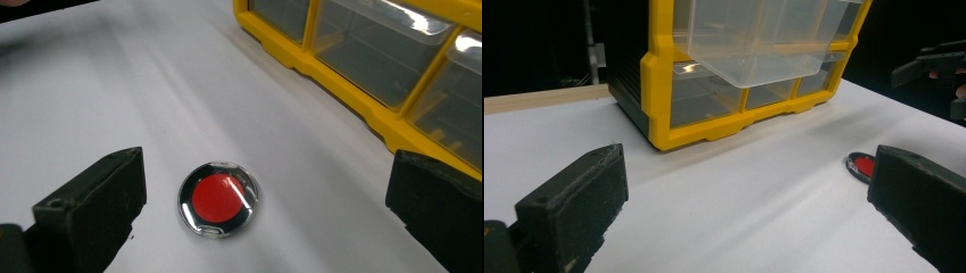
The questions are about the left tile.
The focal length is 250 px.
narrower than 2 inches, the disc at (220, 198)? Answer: No
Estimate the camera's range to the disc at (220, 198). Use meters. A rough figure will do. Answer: ~0.19 meters
